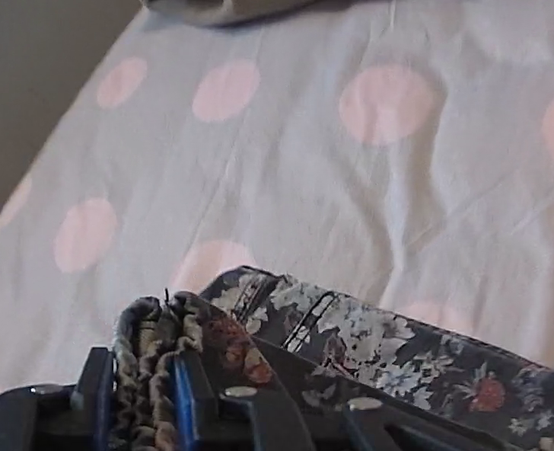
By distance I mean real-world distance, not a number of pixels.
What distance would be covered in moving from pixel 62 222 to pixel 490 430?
399 millimetres

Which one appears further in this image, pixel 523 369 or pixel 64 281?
pixel 64 281

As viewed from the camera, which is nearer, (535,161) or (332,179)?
(535,161)

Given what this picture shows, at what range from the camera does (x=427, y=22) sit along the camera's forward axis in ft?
1.361

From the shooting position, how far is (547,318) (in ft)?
0.900

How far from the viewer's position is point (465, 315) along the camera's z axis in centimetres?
29.6

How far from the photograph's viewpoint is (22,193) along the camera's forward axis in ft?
1.787

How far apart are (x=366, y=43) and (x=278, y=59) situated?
0.264 ft

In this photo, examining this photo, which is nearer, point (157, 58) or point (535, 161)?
point (535, 161)

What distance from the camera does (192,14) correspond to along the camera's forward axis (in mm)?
552

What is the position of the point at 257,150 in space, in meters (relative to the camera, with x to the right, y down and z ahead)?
(-0.014, -0.056, 0.427)

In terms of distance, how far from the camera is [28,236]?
0.498m

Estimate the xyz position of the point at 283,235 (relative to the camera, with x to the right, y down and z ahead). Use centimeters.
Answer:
(0.4, 0.7, 37.6)

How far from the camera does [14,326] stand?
441 mm

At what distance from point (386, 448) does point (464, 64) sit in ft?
1.172

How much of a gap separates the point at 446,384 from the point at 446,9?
29.1 centimetres

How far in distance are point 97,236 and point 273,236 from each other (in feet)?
0.542

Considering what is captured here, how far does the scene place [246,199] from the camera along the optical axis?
1.328ft

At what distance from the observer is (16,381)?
1.327 feet

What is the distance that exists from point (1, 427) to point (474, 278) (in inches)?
10.92

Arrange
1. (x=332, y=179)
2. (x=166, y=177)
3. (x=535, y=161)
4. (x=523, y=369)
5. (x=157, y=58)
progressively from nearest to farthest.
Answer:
(x=523, y=369) → (x=535, y=161) → (x=332, y=179) → (x=166, y=177) → (x=157, y=58)

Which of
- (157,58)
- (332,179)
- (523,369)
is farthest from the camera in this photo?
(157,58)

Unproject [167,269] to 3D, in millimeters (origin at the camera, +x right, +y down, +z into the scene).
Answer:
(-79, 32, 402)
